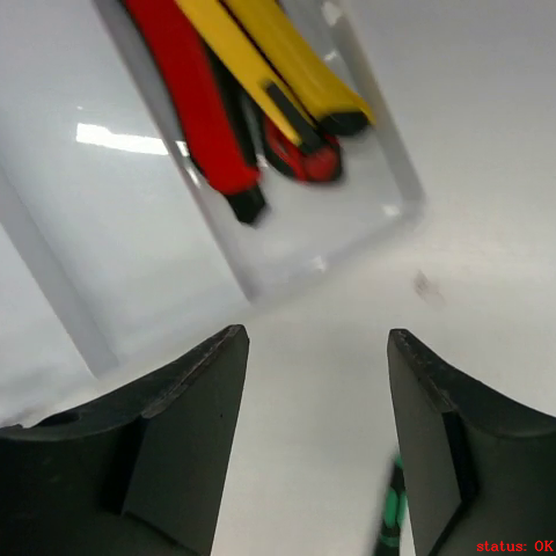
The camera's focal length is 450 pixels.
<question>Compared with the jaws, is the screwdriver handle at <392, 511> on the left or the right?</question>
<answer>right</answer>
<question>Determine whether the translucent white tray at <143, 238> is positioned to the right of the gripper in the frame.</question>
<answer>No.</answer>
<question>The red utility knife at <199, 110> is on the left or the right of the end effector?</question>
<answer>left</answer>
